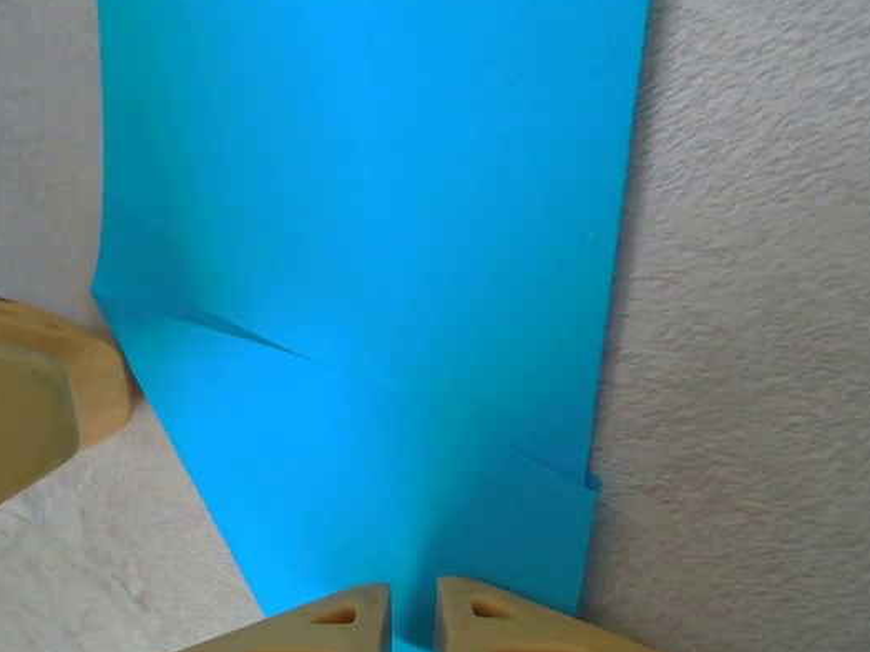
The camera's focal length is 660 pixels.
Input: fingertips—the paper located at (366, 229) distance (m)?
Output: 0.054
